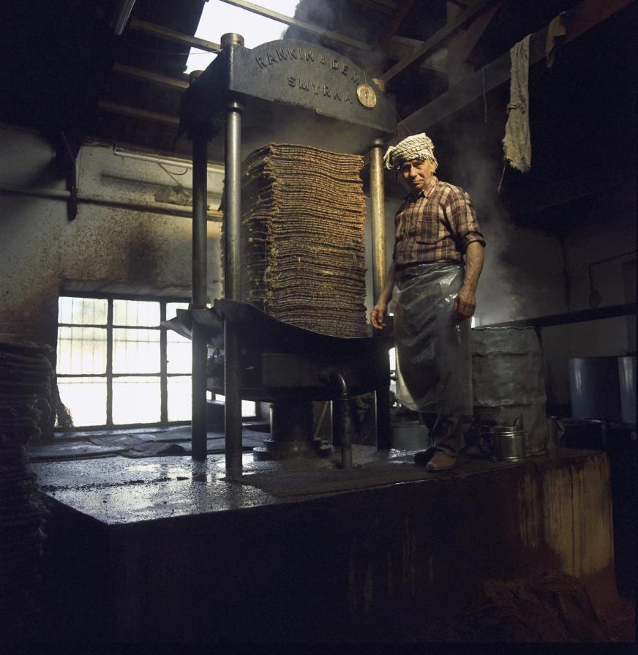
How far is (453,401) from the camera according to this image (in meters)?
3.30

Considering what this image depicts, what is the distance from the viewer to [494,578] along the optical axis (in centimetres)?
313

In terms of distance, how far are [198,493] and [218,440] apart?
2882 millimetres

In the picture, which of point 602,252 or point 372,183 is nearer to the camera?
point 372,183

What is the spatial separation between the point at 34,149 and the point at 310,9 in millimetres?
3514

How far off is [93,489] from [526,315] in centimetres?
887

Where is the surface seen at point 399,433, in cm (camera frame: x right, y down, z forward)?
(88, 115, 595)

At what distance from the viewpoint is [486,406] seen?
3.82 metres

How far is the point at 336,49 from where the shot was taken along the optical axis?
18.3 feet

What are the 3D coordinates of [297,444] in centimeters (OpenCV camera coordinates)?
(-15, 82, 386)

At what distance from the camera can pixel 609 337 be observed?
10695 millimetres

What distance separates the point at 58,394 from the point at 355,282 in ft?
14.3

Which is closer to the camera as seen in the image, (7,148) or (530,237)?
(7,148)

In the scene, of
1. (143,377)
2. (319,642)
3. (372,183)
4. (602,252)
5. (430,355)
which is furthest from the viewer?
(602,252)

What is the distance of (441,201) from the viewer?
3463mm

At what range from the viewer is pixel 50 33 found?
15.6ft

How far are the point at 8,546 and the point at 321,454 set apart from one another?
6.81ft

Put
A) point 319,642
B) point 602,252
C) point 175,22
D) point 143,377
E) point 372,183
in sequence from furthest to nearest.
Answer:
point 602,252, point 143,377, point 175,22, point 372,183, point 319,642

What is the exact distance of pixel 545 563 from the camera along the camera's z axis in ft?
11.1

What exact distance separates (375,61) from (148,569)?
521 centimetres

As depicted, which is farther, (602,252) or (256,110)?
(602,252)

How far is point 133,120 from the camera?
6.61 metres

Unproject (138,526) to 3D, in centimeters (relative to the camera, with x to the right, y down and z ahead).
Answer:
(-69, 76, 208)
